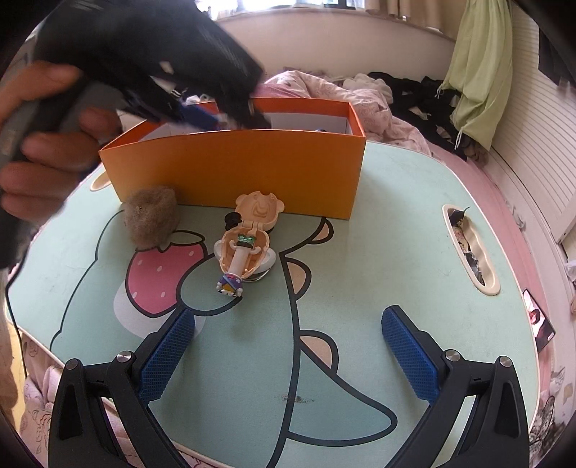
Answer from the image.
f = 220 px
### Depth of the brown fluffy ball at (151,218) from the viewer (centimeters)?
The depth is 13.3 centimeters.

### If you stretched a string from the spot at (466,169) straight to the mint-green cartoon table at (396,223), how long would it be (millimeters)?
My estimate is 802 millimeters.

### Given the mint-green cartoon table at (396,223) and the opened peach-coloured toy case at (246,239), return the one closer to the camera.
The opened peach-coloured toy case is closer to the camera.

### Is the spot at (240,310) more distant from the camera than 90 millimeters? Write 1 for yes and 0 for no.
1

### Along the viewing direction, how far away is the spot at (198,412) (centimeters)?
Roughly 7.7 centimeters.

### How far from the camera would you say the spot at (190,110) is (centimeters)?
About 13.5 centimeters from the camera.

